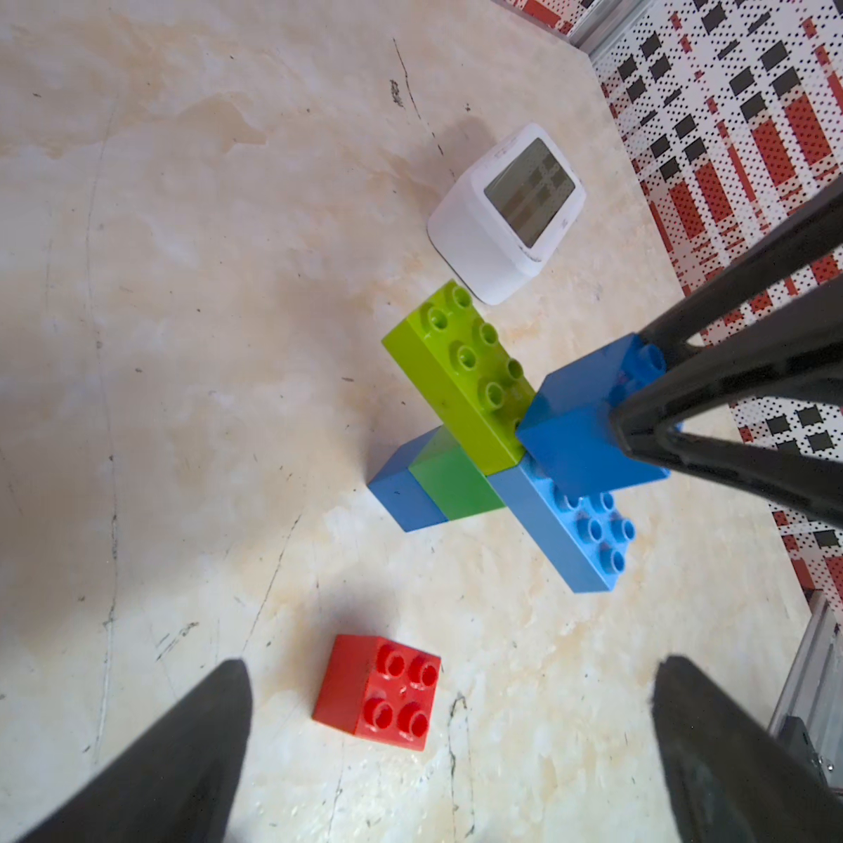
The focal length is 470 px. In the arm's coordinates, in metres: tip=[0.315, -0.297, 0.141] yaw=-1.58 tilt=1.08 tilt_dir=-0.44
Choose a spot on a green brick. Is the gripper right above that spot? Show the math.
Green brick: pixel (442, 343)
Going straight down, the gripper lands at: (252, 676)
Gap right in the picture ≈ 0.016 m
Gap up in the picture ≈ 0.098 m
Picture right, in the arm's axes = (cos(yaw), sin(yaw)) = (cos(-1.58), sin(-1.58)) = (-0.009, -1.000)
Picture up, in the arm's axes = (-sin(yaw), cos(yaw)) = (1.000, -0.009)
Move = gap right × picture right + gap up × picture up = 0.016 × (-0.009, -1.000) + 0.098 × (1.000, -0.009) = (0.098, -0.017) m
Goal = tip + move = (0.315, -0.297) + (0.098, -0.017) = (0.413, -0.314) m
Distance to move = √(0.098² + (-0.017)²) = 0.099 m
Lined up (within 0.02 m)? 0.099 ≥ 0.02, so no
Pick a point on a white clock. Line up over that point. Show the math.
White clock: pixel (503, 218)
Going straight down, the gripper lands at: (252, 676)
Gap right in the picture ≈ 0.095 m
Gap up in the picture ≈ 0.242 m
Picture right, in the arm's axes = (cos(yaw), sin(yaw)) = (cos(-1.58), sin(-1.58)) = (-0.009, -1.000)
Picture up, in the arm's axes = (-sin(yaw), cos(yaw)) = (1.000, -0.009)
Move = gap right × picture right + gap up × picture up = 0.095 × (-0.009, -1.000) + 0.242 × (1.000, -0.009) = (0.241, -0.097) m
Goal = tip + move = (0.315, -0.297) + (0.241, -0.097) = (0.556, -0.394) m
Distance to move = √(0.241² + (-0.097)²) = 0.260 m
Lined up already (within 0.02 m)? 0.260 ≥ 0.02, so no
